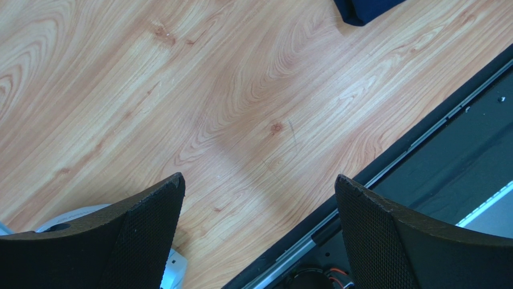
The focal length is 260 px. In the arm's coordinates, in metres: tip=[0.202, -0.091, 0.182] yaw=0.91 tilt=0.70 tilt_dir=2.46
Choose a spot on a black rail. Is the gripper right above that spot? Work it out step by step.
Black rail: at (427, 125)
Spot straight below the gripper: (258, 137)
Gap right in the image ≈ 0.215 m
Gap up in the image ≈ 0.017 m
Image right, in the arm's axes = (cos(yaw), sin(yaw)) = (cos(0.91), sin(0.91)) = (0.614, 0.790)
Image up, in the arm's axes = (-sin(yaw), cos(yaw)) = (-0.790, 0.614)
Move = gap right · image right + gap up · image up = 0.215 · (0.614, 0.790) + 0.017 · (-0.790, 0.614) = (0.119, 0.180) m
Goal = tip + move = (0.202, -0.091) + (0.119, 0.180) = (0.321, 0.089) m
Length of the move = √(0.119² + 0.180²) = 0.216 m
Lined up (within 0.02 m)? 0.216 ≥ 0.02, so no
